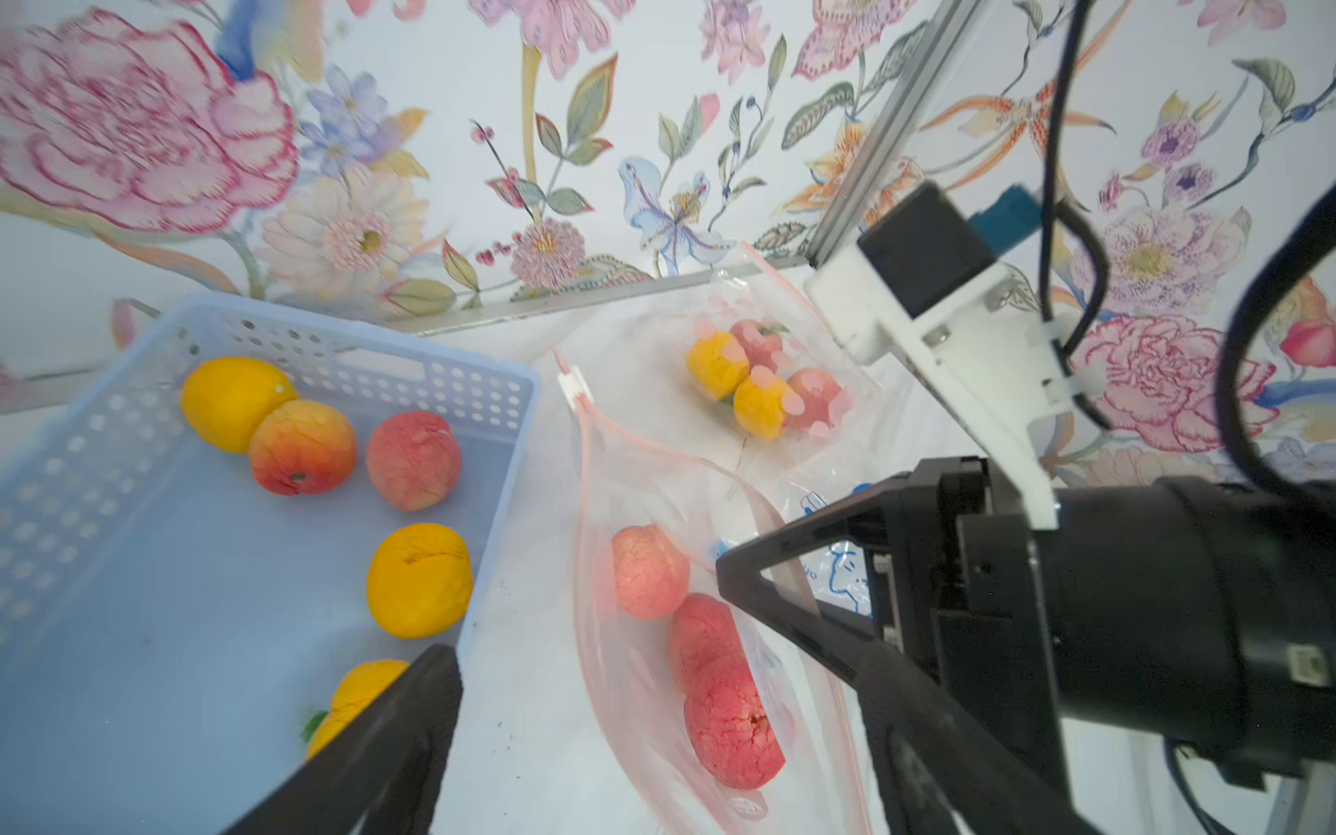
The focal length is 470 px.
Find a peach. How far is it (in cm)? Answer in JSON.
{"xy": [415, 459], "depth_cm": 33.2}
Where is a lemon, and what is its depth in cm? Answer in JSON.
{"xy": [234, 390], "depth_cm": 31.9}
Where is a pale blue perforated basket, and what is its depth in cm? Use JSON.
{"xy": [188, 624], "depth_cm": 28.7}
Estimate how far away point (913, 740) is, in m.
0.078
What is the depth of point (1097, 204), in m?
0.503
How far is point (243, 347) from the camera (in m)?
0.353
